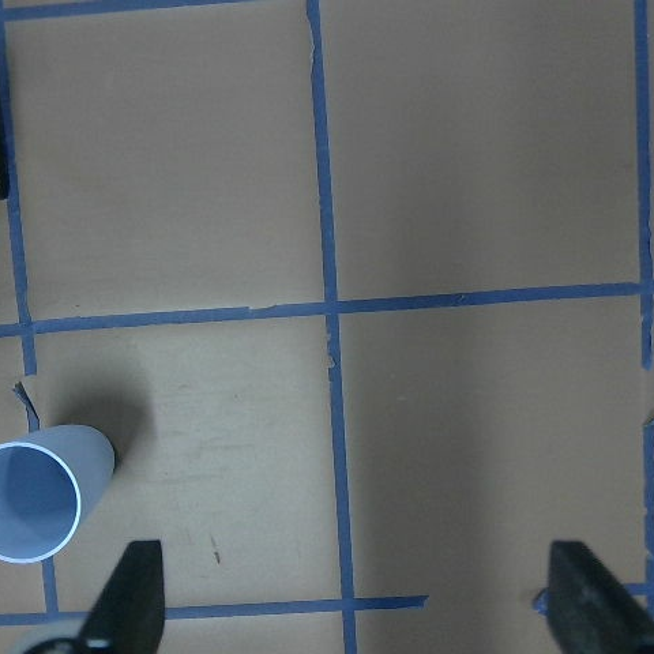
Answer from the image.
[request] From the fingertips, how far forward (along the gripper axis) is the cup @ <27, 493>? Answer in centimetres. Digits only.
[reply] 30
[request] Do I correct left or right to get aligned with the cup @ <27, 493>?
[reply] left
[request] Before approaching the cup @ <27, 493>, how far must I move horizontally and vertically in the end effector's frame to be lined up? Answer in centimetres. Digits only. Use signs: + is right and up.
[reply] [-22, -10]
